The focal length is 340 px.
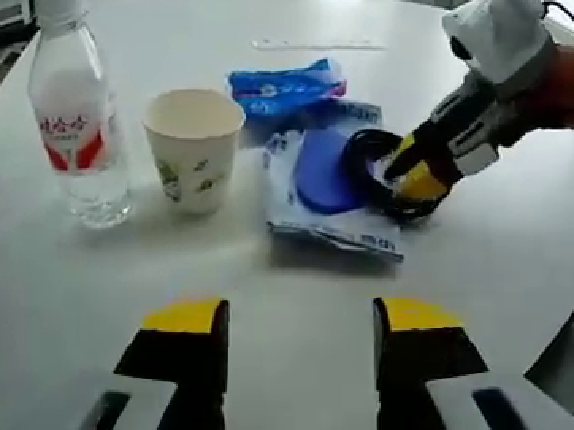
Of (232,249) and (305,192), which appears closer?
(232,249)

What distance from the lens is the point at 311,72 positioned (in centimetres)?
36.7

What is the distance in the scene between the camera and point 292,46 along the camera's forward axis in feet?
1.79

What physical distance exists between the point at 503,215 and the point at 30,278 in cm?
43.7

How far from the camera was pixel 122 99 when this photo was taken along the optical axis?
1.189 feet

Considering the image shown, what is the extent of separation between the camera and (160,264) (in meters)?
0.23

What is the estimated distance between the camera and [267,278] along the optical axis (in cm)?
23.4

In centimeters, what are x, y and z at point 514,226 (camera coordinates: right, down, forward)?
(23.9, 2.2, 29.8)

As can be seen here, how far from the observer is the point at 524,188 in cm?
34.7

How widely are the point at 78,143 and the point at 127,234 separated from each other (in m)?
0.09

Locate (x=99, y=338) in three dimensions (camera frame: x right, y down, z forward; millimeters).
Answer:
(-119, 85, 182)

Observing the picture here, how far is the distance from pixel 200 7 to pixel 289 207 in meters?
0.67

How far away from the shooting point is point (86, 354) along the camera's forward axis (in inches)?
6.76

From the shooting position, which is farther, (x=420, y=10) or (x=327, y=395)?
(x=420, y=10)

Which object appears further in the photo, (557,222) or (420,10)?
(420,10)

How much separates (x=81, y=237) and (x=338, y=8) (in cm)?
90.6

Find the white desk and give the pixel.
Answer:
[24,300]

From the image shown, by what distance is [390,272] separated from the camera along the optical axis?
0.25 metres
